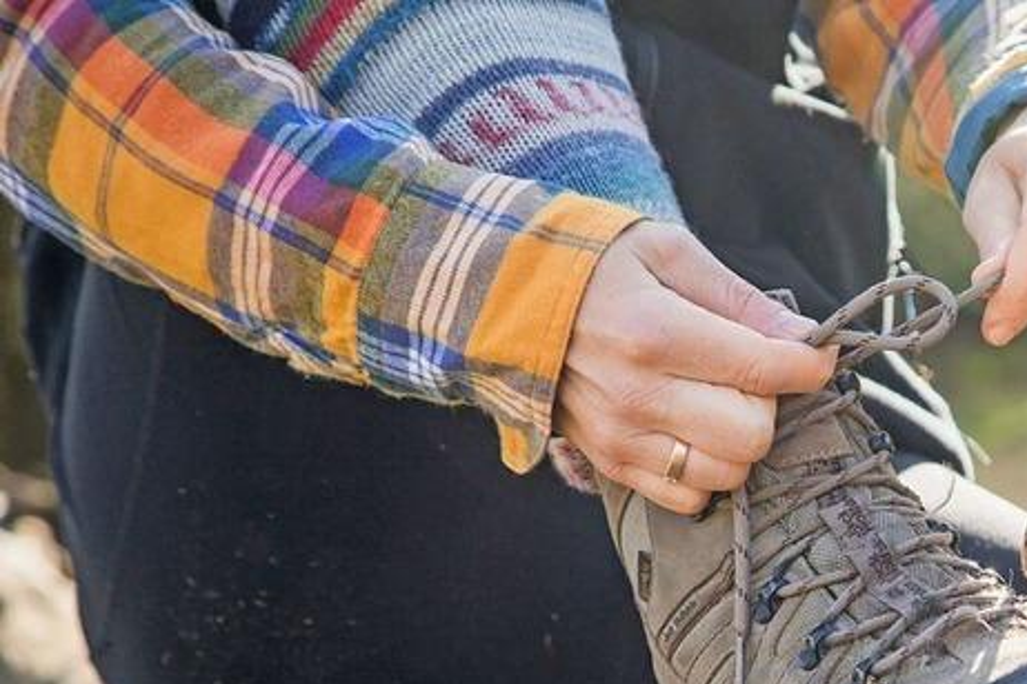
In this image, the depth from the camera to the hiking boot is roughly 135 centimetres.
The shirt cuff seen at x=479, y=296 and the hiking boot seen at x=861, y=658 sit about 22 centimetres from each other.
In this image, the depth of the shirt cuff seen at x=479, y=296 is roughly 136 centimetres.
